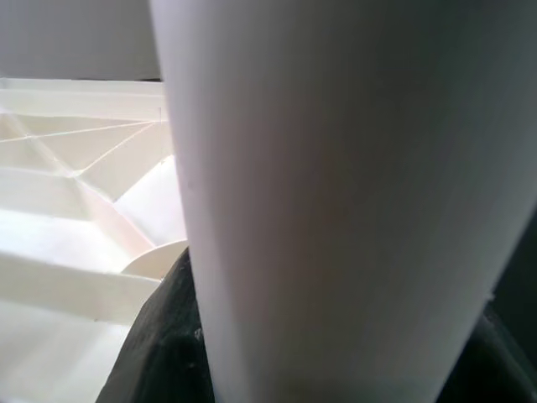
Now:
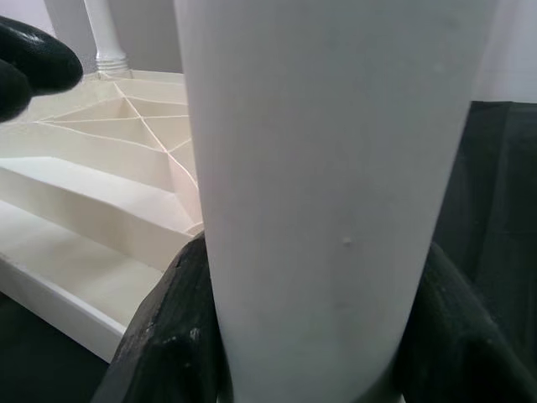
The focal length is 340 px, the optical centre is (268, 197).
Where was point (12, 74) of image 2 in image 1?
out of view
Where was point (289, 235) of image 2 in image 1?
out of view
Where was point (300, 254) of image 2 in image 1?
out of view
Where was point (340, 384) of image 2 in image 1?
out of view
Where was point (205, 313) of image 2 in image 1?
on the gripper
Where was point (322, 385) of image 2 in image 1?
out of view
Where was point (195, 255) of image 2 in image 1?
on the gripper
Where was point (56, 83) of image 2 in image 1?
out of view
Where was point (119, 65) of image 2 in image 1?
out of view
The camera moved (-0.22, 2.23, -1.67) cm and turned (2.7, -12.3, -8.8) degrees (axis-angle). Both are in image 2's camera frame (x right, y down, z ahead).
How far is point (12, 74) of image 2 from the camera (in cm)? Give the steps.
In image 1: out of view, so can't triangulate
Depth by eye: about 10.0 cm
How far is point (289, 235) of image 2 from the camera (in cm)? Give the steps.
In image 1: out of view, so can't triangulate
Depth by eye: about 5.1 cm
